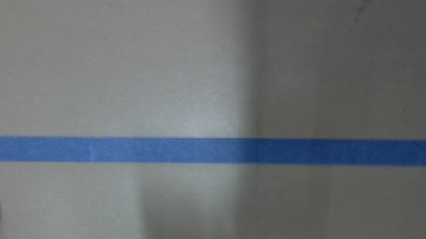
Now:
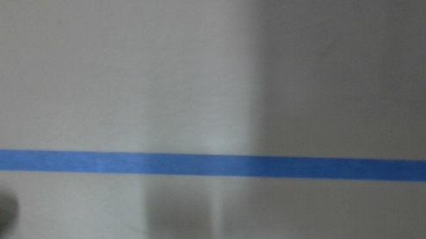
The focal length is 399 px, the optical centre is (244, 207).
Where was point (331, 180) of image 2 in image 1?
[378, 165]
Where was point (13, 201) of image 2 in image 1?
out of view
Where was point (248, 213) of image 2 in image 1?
[274, 208]
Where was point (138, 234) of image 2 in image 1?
[141, 235]
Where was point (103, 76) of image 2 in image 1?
[91, 41]
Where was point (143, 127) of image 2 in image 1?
[143, 105]
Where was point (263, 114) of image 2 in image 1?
[293, 85]
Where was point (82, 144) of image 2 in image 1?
[69, 128]
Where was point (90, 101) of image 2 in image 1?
[77, 73]
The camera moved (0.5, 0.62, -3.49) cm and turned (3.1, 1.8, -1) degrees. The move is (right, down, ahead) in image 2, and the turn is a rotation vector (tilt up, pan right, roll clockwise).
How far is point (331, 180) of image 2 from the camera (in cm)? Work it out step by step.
Same point in image 1: (378, 165)
Lens distortion: small
With the camera's turn undone = (378, 165) rotated by (-3.1, -1.8, 1) degrees = (364, 189)
Parallax in x = 364 - 331 = 33 px
Pixels from centre = 364 - 244 = 120 px
Depth = (focal length × move right - pixels from centre × move ahead) / parallax = (399 × 0.5 - 120 × (-3.49)) / 33 = (199.5 - (-418.8)) / 33 = 618.3 / 33 = 18.7 cm
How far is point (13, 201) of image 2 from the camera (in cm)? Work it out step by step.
Same point in image 1: out of view, so can't triangulate
Depth ≈ 19.3 cm
